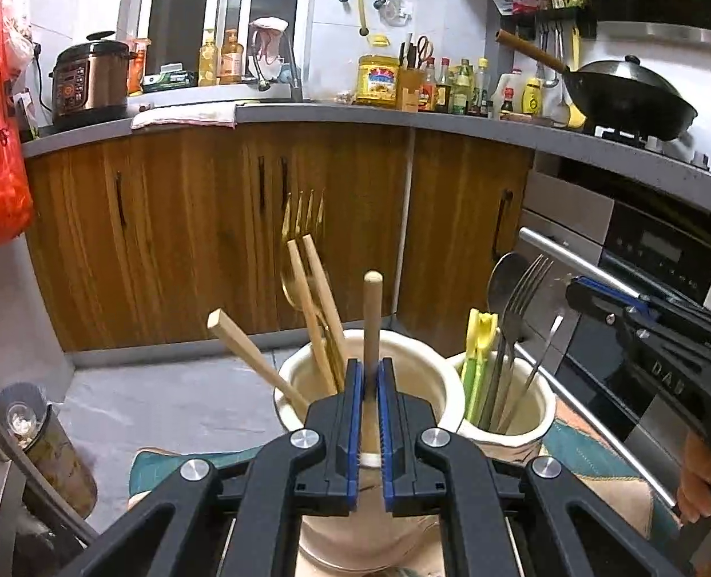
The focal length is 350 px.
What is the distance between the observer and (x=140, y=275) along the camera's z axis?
2.908 feet

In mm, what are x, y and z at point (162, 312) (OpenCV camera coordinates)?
(-591, 75, 964)

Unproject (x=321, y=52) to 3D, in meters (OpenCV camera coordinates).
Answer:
(-0.151, -0.977, 1.218)

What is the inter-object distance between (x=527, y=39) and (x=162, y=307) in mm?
1607

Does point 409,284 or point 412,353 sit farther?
point 409,284

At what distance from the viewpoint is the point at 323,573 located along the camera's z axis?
0.597ft

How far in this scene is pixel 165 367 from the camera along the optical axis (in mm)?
1046

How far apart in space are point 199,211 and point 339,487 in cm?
93.6

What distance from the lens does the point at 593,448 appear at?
0.877ft

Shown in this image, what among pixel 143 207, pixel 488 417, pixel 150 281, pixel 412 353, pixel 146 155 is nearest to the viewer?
pixel 412 353

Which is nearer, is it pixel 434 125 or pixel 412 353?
pixel 412 353

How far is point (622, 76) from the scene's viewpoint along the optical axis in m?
0.440

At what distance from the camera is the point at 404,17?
3.972 feet

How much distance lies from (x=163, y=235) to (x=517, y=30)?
1.468 metres

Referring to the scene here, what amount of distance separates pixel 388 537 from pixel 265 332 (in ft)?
3.329

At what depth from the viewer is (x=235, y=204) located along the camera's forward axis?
89.5cm

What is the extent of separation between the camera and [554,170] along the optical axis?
531 mm
